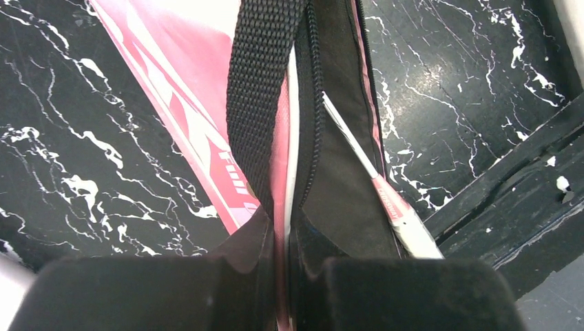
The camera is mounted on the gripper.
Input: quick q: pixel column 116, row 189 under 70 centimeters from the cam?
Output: Yes
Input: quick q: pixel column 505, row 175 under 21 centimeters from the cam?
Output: No
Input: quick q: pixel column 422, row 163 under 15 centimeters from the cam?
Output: No
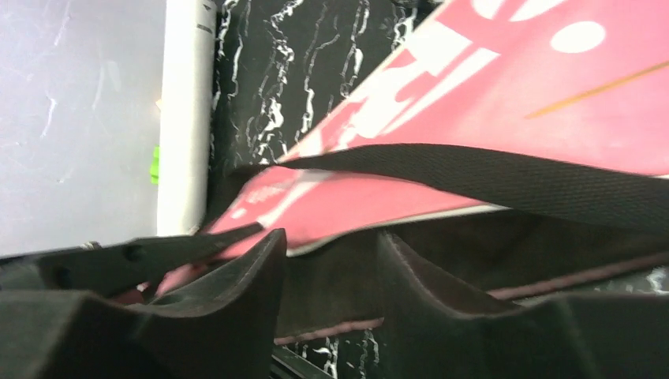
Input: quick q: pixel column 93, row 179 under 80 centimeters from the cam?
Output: Yes
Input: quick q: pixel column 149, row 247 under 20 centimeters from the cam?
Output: Yes
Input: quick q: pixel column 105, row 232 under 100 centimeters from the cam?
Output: Yes
